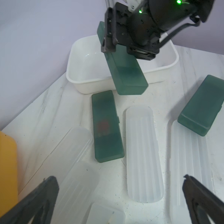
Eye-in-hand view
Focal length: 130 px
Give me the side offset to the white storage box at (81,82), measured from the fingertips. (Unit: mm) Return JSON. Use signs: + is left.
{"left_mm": 123}
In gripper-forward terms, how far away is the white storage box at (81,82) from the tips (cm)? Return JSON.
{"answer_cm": 31.9}
